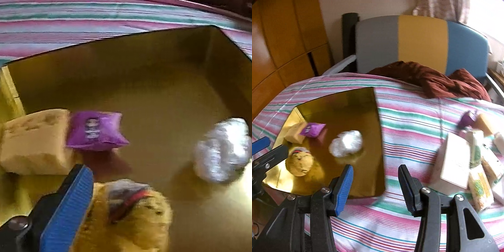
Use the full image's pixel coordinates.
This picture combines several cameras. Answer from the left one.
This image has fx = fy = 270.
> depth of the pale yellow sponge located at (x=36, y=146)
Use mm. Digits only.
231
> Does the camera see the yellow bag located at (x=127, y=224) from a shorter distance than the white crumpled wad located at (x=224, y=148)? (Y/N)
Y
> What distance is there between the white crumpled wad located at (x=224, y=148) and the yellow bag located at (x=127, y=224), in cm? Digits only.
11.4
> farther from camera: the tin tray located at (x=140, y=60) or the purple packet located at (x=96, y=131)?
tin tray
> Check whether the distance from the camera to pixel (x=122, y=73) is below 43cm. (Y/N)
Y
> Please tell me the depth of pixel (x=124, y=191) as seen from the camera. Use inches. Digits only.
7.1
